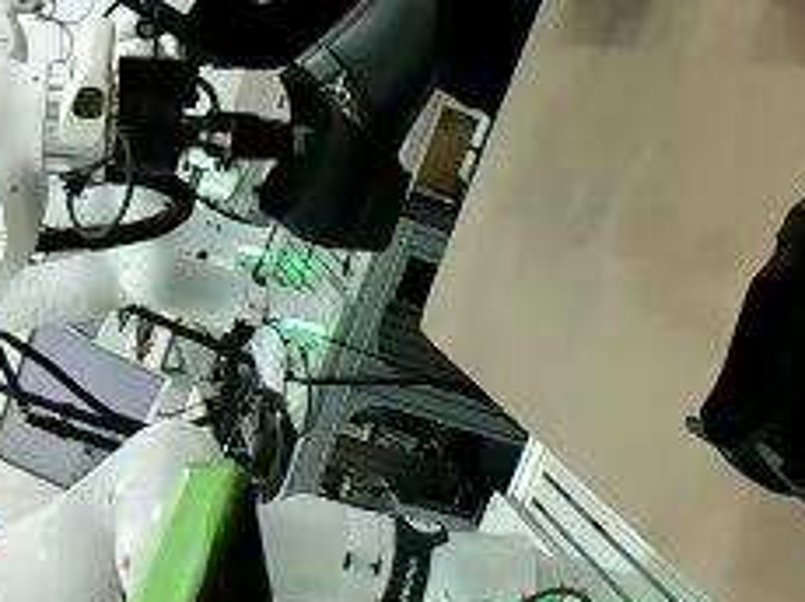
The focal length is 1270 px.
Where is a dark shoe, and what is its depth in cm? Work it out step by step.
Pixel: (362, 85)
Edge pixels: (304, 58), (429, 90)
Size in the image = sqrt((429 - 304)^2 + (90 - 58)^2) = 129 px
Actual size: about 10.0 cm
Depth = focal length * actual size / size in the image = 1270 * 10.0 / 129 = 98.4 cm
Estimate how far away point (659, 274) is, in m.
0.879
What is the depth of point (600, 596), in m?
1.062
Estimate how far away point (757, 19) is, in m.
0.890
